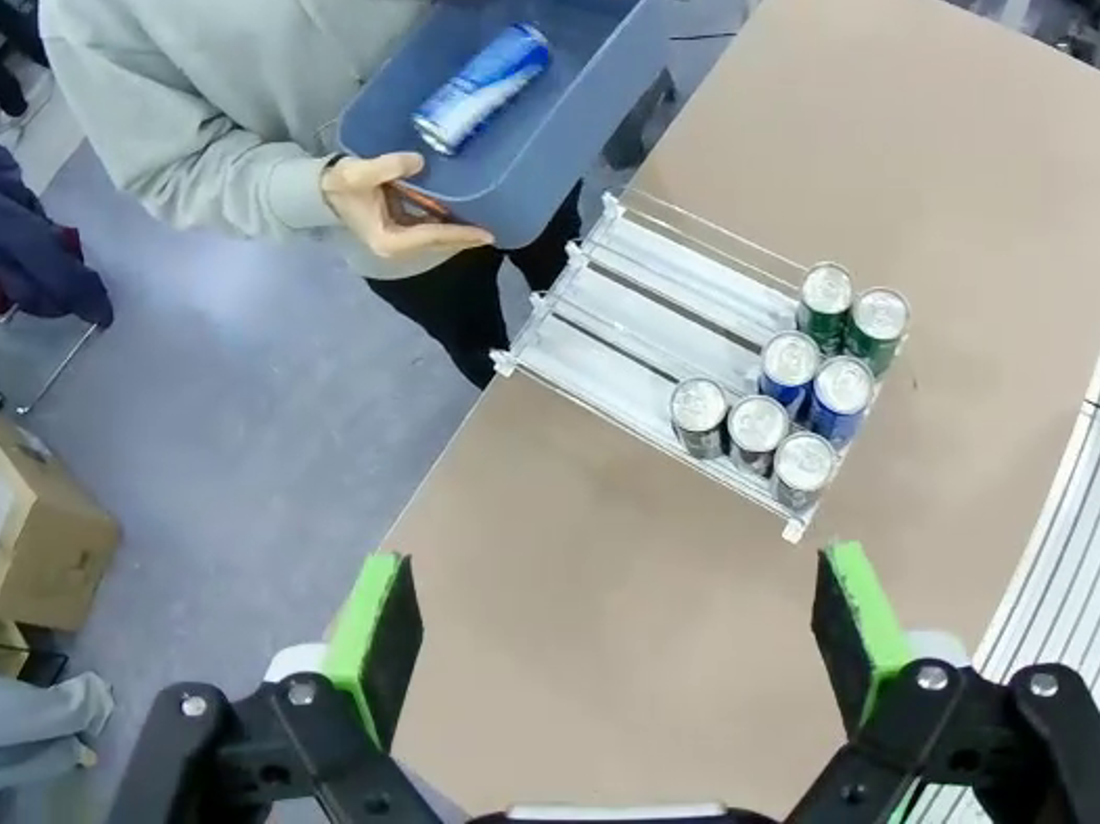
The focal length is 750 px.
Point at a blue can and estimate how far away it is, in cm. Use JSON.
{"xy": [515, 59], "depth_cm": 65.9}
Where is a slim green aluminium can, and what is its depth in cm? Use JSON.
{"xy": [827, 289], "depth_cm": 66.4}
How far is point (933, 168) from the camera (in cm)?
85.3
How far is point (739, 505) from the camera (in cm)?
73.9
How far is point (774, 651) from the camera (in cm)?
67.7
